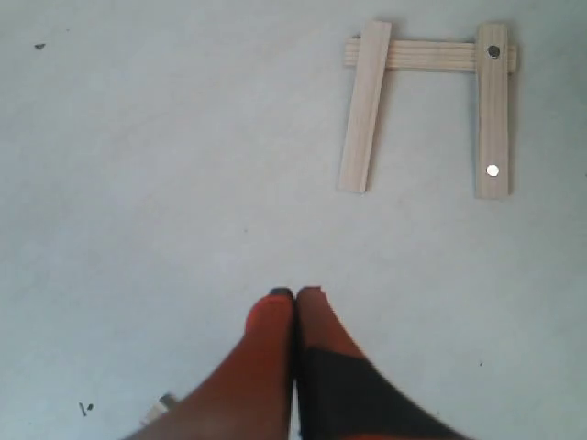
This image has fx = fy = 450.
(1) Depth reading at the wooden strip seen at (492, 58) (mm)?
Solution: 290 mm
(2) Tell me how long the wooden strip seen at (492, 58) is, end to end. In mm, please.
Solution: 112 mm
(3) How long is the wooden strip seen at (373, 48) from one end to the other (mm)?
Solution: 108 mm
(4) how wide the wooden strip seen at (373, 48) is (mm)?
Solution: 17 mm
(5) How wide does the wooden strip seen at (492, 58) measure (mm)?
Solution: 16 mm
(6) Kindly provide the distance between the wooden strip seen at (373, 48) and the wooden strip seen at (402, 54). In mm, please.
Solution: 20 mm
